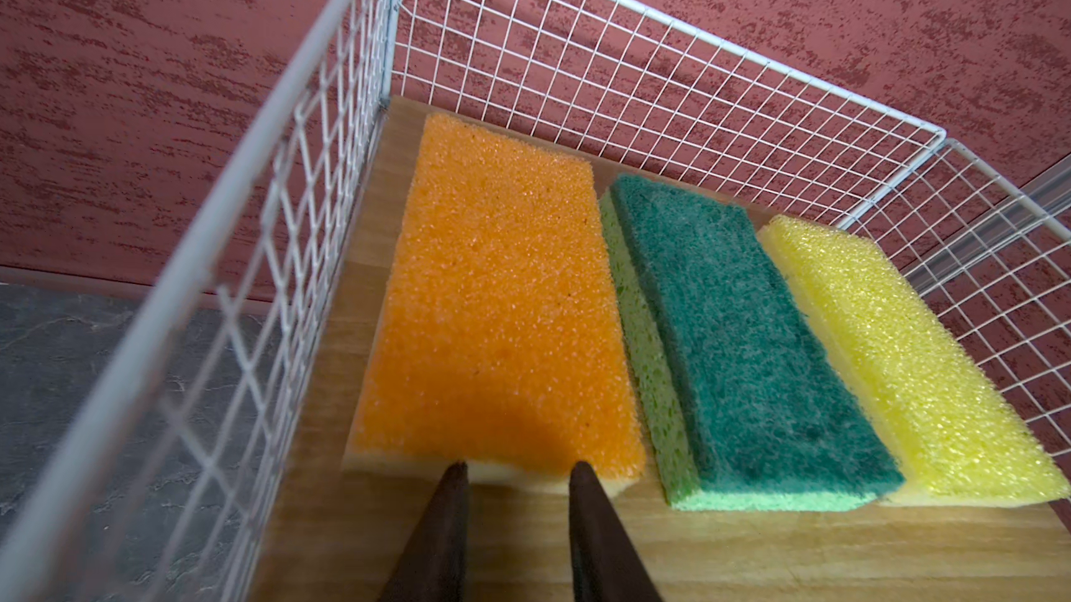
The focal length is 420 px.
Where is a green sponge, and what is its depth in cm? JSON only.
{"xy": [786, 448], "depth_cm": 11.7}
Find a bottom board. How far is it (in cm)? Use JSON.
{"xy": [893, 565], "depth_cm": 13.2}
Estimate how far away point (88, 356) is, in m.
0.445
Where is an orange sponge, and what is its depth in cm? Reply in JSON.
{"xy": [496, 383], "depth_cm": 10.1}
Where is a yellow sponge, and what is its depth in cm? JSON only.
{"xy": [972, 458], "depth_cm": 14.1}
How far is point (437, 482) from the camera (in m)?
0.100
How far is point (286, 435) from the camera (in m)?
0.097
